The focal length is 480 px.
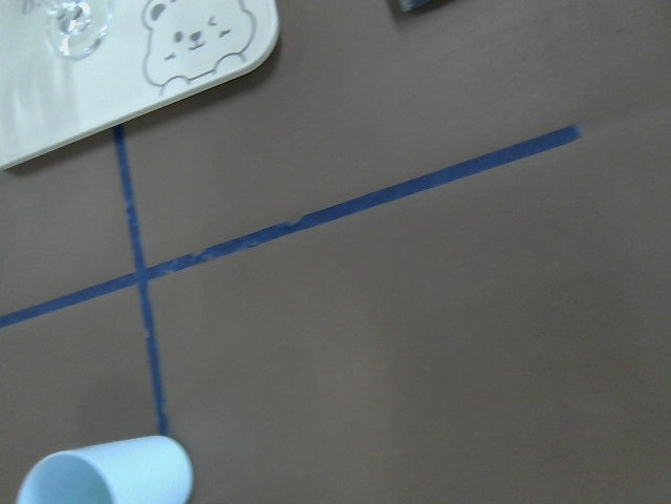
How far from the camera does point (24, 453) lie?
0.396m

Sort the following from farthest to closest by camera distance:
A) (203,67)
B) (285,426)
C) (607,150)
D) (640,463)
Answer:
(203,67) → (285,426) → (607,150) → (640,463)

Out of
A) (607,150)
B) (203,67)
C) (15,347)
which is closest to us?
(607,150)

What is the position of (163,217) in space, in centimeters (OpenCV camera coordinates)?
(-13.6, -2.6, 38.0)

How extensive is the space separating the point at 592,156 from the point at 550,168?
0.024 metres

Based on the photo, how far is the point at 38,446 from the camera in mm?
392

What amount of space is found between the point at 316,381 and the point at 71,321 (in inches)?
8.51

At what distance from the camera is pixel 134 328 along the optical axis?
37.6 cm

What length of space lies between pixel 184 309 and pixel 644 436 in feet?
1.007

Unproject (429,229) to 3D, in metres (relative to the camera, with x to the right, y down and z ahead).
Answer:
(0.060, -0.014, 0.316)

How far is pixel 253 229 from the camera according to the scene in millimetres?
355

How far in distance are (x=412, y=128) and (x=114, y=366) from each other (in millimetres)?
288

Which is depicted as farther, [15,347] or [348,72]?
[15,347]

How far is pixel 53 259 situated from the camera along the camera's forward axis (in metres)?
0.409

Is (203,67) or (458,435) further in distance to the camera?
(203,67)

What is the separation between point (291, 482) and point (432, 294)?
0.515 ft

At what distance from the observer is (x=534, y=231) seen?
0.972ft

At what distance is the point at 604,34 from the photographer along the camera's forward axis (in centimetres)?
29.7

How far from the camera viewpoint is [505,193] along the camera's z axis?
11.97 inches

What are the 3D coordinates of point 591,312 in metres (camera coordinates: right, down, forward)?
(0.148, 0.036, 0.282)

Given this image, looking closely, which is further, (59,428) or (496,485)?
(59,428)

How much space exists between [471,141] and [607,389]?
168mm

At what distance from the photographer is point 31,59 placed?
1.457ft
